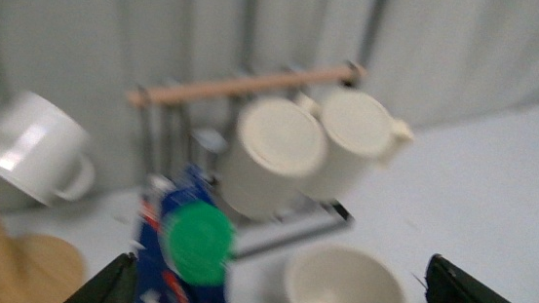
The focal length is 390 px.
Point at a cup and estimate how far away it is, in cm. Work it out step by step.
Location: (33, 145)
Endpoints: (17, 186), (65, 114)
Span in pixels = sqrt((65 - 17)**2 + (186 - 114)**2) = 87 px
Real span ~ 6.4 cm
Distance = focal length * real span / span in pixels = 390 * 6.4 / 87 = 28.7 cm
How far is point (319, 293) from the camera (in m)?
0.353
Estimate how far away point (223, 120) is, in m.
0.427
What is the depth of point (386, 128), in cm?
35.2
